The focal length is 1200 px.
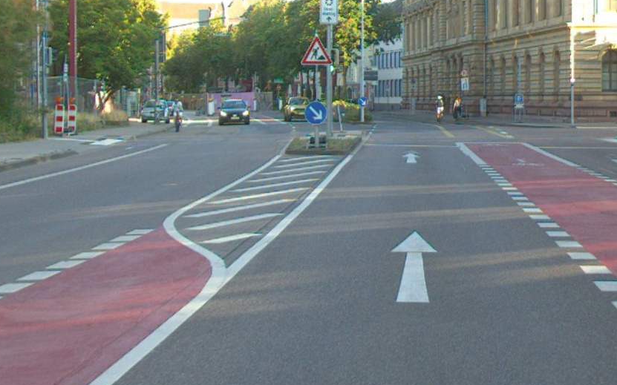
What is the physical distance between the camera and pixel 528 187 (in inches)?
772

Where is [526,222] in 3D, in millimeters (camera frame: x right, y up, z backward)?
(2615, -362, -14267)

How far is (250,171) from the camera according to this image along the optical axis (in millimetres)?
23830

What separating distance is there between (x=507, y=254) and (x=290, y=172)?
1231 cm

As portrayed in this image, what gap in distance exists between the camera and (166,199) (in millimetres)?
18254

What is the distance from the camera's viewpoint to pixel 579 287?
951 cm

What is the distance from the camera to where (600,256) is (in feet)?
36.9

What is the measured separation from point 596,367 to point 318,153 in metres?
23.1

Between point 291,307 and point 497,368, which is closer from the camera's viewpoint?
point 497,368

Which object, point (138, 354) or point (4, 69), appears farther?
point (4, 69)

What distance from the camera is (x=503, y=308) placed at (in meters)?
8.70

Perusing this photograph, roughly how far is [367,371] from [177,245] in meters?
5.97

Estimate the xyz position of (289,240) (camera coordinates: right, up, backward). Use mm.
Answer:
(-180, -473, -12604)

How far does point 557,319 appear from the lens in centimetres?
817

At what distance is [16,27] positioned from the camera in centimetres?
4444

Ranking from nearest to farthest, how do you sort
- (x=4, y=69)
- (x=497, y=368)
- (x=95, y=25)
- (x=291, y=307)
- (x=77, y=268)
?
(x=497, y=368) < (x=291, y=307) < (x=77, y=268) < (x=4, y=69) < (x=95, y=25)

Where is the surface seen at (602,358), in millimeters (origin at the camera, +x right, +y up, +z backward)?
(1716, -936, -6945)

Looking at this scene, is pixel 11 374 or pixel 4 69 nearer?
pixel 11 374

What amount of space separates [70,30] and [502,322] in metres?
63.9

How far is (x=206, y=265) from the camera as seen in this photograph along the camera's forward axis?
35.3ft

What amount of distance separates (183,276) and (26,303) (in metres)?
1.44

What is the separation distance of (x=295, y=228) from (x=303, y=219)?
89 centimetres

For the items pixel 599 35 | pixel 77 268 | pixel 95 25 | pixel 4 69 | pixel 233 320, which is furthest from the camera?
pixel 599 35
